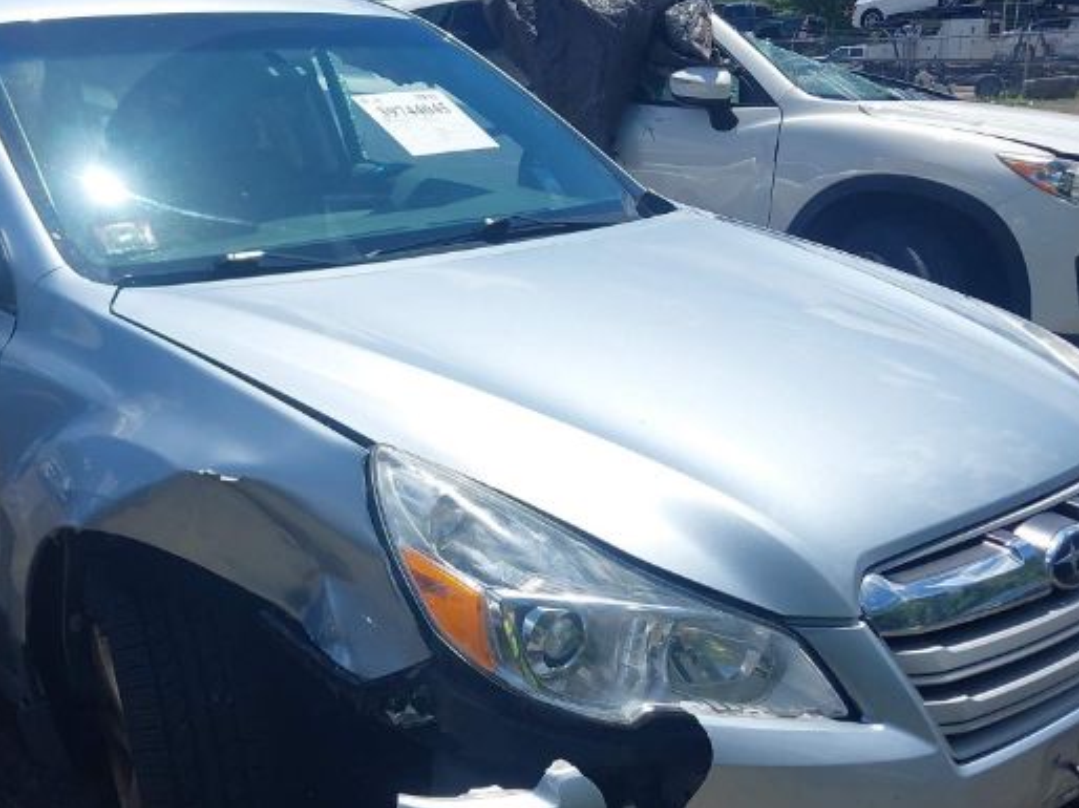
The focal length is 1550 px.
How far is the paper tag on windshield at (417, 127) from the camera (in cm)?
376.4
